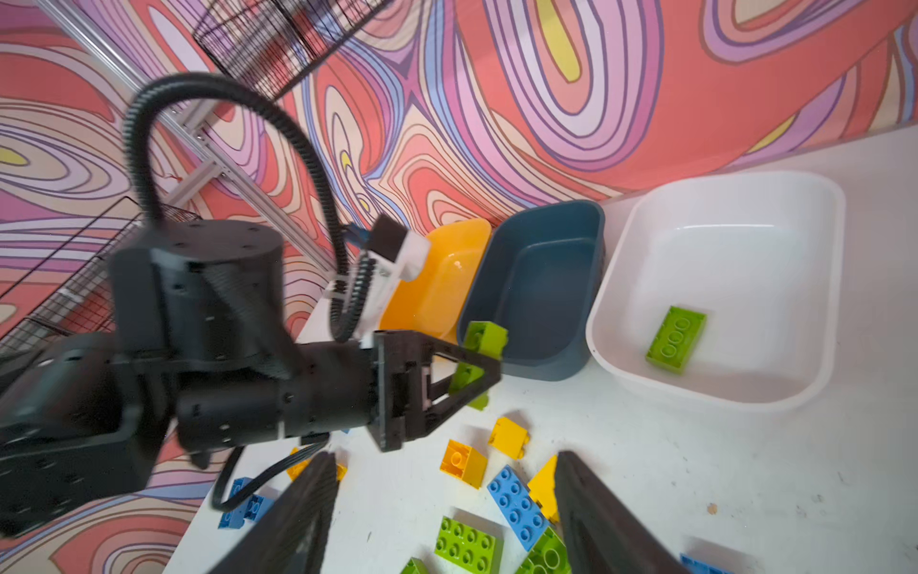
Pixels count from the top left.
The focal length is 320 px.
- Suppose the green brick at (683, 324) was the goal and the gripper had been traveling to the left as the camera sees it. Has it overshot or stopped short?
- overshot
- Suppose the planner flips the frame vertically. Which side, left or right, holds the white container at (728, 248)?
- right
- To look directly at the green brick at (683, 324), should a person sharing the camera's viewpoint turn left or right?
- right
